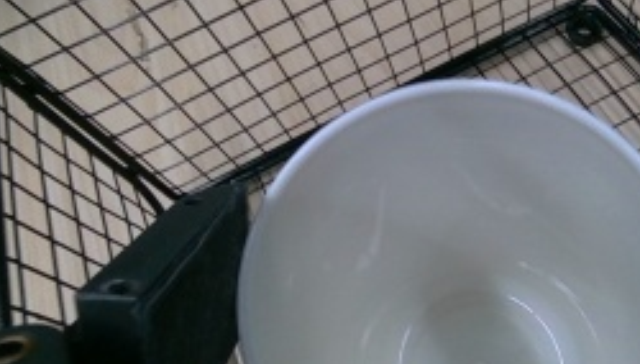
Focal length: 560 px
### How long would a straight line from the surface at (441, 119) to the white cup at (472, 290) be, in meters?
0.048 m.

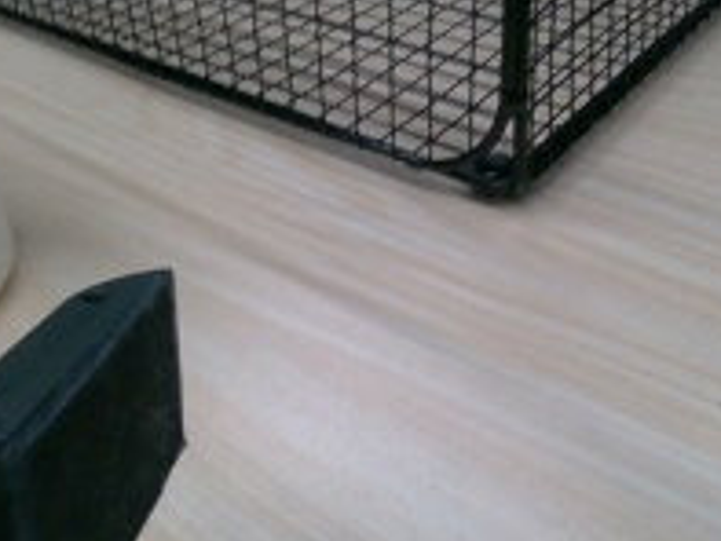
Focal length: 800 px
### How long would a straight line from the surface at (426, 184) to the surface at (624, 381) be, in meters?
0.091 m.

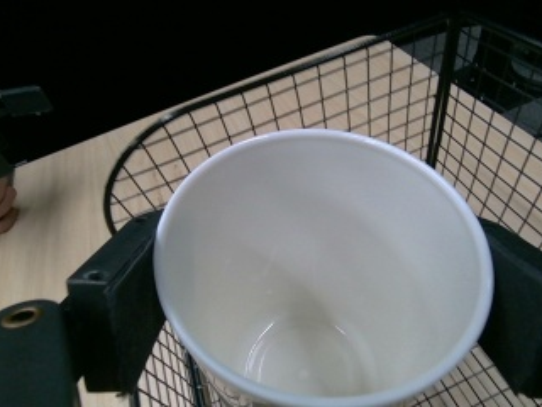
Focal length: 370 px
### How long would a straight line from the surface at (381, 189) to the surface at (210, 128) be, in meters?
0.367 m.

